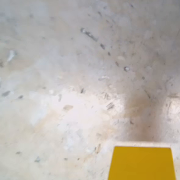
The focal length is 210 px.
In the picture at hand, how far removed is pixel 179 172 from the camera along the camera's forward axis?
145mm

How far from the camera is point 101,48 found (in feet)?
0.41

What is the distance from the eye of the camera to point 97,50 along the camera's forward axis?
0.12 m

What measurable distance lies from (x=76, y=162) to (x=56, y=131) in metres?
0.03

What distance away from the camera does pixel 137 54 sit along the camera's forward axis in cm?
11.9

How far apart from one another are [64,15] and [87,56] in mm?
25

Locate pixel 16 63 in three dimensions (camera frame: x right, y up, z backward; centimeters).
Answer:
(-4.3, 1.5, -14.3)

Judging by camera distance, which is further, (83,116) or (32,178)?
(32,178)

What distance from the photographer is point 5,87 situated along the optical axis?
0.499ft

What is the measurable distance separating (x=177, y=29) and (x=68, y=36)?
63mm

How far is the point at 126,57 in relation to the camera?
12.2 centimetres

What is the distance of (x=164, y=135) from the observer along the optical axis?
0.14 m

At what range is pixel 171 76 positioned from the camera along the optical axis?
11.8cm

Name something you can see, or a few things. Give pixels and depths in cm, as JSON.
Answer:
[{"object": "yellow brick", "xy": [140, 175], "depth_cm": 9.0}]

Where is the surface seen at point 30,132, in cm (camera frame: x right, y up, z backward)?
(-3.9, -2.8, -16.3)

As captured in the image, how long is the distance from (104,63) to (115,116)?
35 mm

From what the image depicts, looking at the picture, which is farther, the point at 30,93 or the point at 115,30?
the point at 30,93

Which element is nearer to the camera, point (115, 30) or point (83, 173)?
point (115, 30)
